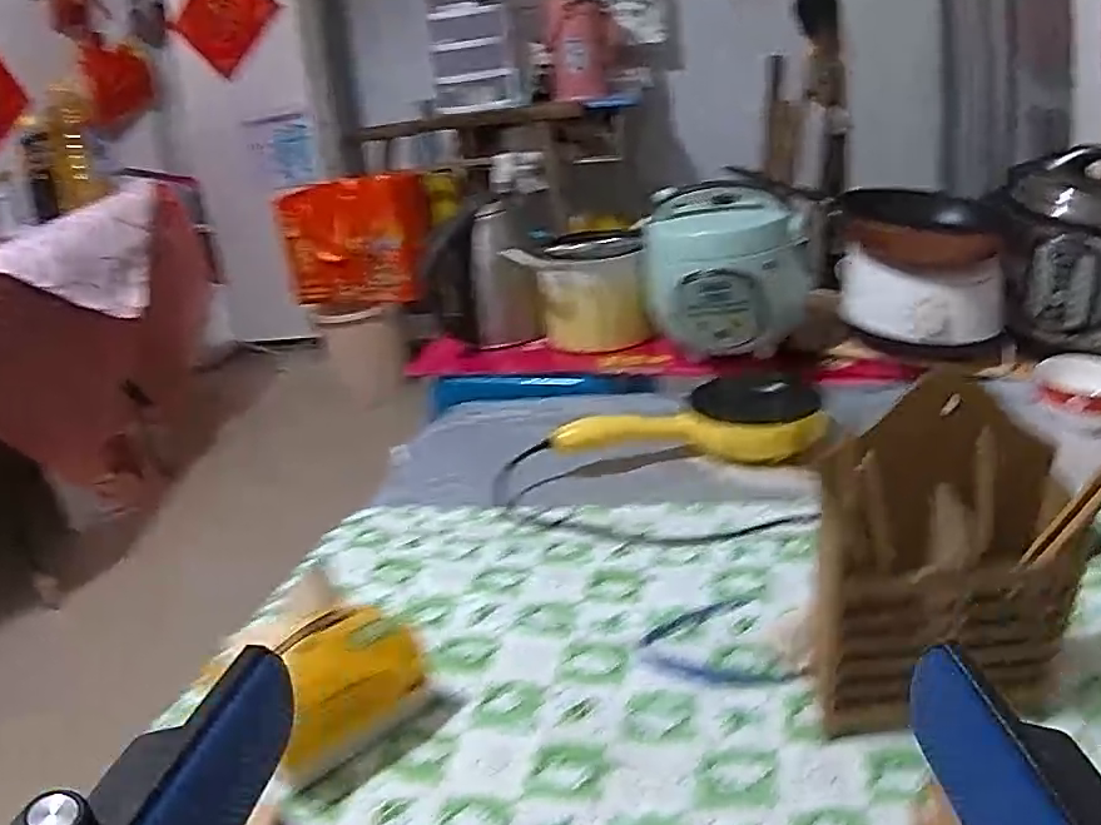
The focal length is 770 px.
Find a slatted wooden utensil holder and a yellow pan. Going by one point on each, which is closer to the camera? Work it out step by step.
Slatted wooden utensil holder: pixel (897, 597), depth ≈ 36.5 cm
Yellow pan: pixel (737, 416), depth ≈ 77.0 cm
Comparison: 36.5 < 77.0
Answer: slatted wooden utensil holder
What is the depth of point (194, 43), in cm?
202.6
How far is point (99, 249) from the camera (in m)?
1.394
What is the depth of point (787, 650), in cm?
46.3
